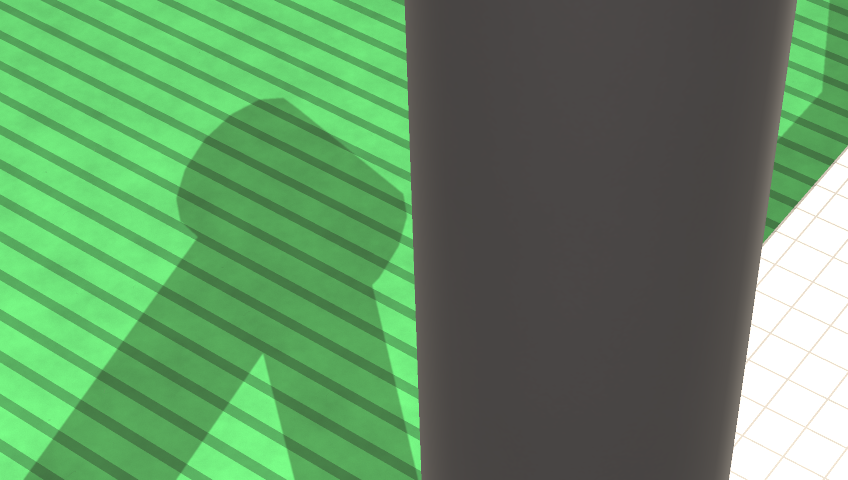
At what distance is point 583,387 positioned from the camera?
270 mm

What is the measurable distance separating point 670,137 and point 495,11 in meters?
0.028

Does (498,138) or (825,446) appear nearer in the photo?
(498,138)

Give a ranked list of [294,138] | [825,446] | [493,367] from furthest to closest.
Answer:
[294,138] → [825,446] → [493,367]

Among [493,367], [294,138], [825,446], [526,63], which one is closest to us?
[526,63]

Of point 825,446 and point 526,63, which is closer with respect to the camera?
point 526,63

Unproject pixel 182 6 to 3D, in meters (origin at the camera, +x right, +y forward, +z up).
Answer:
(-0.303, 2.444, 0.293)

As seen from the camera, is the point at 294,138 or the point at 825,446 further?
the point at 294,138

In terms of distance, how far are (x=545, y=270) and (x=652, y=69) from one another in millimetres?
36

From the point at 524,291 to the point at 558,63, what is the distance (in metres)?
0.040

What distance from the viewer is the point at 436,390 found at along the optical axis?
0.291 meters

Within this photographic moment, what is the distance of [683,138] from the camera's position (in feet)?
0.787

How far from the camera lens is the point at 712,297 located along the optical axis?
0.266 meters

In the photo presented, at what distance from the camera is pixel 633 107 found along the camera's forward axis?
23.4 centimetres

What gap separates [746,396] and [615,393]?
577mm

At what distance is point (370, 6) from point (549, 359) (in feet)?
7.190

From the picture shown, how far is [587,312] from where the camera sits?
25.9 cm

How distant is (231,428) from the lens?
1950 millimetres

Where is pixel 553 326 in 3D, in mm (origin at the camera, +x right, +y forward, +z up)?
(17, 262, -12)

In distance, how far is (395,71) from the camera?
2344mm

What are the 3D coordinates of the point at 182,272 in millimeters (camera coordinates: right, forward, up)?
(-262, 2108, -35)

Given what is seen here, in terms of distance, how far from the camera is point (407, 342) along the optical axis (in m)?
2.028

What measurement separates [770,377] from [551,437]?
1.903ft
